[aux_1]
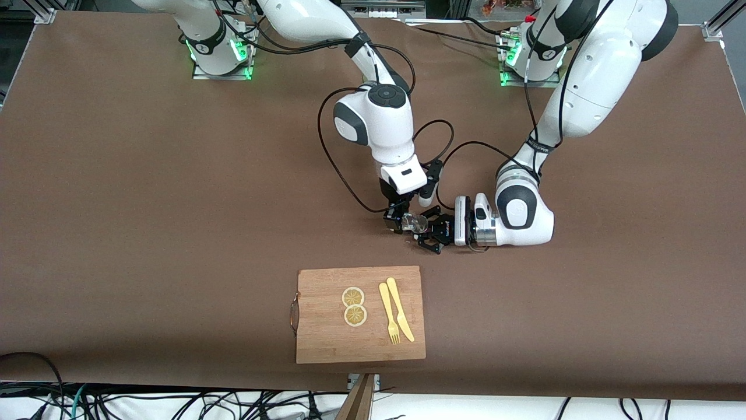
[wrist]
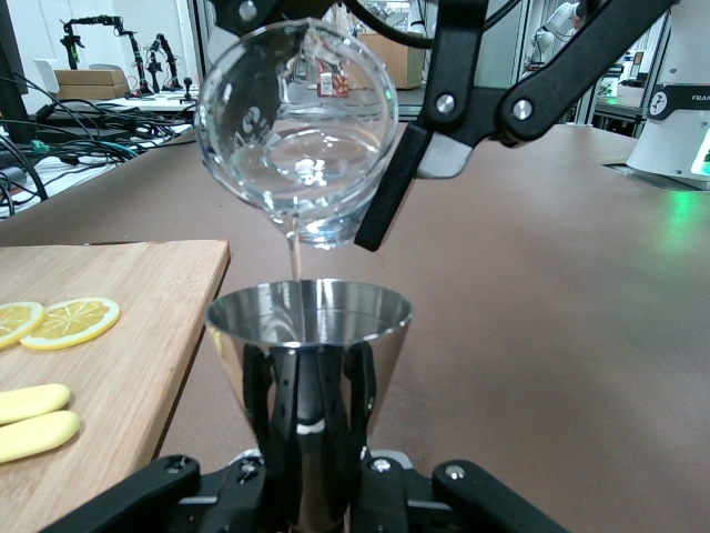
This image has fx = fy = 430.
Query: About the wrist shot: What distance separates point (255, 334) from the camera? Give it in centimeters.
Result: About 13.1 cm.
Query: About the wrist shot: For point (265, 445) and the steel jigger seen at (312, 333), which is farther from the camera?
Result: That's the steel jigger seen at (312, 333).
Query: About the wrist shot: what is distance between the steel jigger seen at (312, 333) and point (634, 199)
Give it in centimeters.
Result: About 66.5 cm apart.
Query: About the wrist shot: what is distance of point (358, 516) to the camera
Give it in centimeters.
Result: 9.1 cm, roughly.
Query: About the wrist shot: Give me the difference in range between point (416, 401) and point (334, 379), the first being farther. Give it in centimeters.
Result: Around 15.6 cm, I think.
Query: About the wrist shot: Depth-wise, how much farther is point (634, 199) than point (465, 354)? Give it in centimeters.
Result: 34.3 cm behind.
